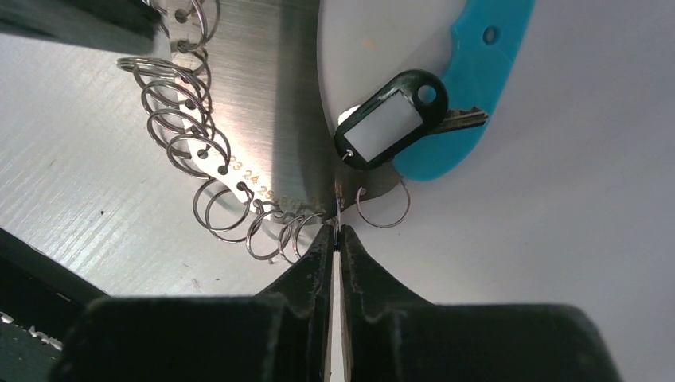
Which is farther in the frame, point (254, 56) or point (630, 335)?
point (630, 335)

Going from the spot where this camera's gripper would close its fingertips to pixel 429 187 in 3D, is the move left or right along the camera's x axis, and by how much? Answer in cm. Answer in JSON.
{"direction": "right", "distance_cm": 4.0}

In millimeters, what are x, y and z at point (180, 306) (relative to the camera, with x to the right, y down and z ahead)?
(-16, 11, 33)

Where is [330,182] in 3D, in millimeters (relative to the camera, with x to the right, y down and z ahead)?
(-4, -4, 144)

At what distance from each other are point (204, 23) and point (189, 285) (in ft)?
0.37

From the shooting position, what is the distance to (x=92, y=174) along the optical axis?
135mm

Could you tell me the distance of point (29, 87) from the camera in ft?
0.40

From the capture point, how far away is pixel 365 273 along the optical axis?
0.09m

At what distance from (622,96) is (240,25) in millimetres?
152

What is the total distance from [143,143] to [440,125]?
11.2 cm

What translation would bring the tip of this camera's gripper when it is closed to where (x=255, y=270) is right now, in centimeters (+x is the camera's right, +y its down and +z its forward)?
(-3.8, 2.0, 1.0)

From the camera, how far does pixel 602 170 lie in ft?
0.49

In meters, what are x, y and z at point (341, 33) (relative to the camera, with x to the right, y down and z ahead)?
(0.000, -0.056, 0.121)

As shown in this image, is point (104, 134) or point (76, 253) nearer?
point (104, 134)

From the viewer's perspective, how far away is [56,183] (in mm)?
136

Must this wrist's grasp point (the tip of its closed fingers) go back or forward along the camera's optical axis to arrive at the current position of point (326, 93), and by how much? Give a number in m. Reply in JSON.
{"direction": "back", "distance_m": 0.020}

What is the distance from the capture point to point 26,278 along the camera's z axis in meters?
0.17

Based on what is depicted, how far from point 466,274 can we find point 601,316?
0.295 feet

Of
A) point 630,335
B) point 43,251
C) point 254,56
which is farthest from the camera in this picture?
point 630,335

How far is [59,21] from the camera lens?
0.04 meters

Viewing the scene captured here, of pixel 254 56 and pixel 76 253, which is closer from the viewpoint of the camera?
pixel 254 56

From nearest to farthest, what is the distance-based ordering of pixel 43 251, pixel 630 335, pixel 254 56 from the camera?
pixel 254 56
pixel 43 251
pixel 630 335

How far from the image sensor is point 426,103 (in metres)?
0.11

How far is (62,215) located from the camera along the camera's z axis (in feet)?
0.47

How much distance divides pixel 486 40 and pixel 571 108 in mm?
48

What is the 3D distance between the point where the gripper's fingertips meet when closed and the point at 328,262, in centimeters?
4.9

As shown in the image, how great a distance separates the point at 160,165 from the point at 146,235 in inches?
1.36
